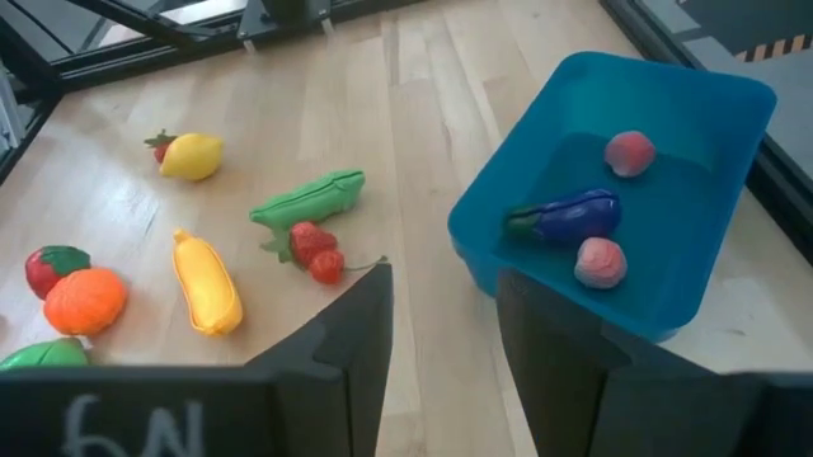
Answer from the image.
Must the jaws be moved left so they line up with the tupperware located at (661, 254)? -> No
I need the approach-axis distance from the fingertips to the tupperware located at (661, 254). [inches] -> Approx. 5.8 inches
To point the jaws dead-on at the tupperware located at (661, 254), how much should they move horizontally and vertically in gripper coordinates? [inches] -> Right 6.1 inches and down 2.1 inches
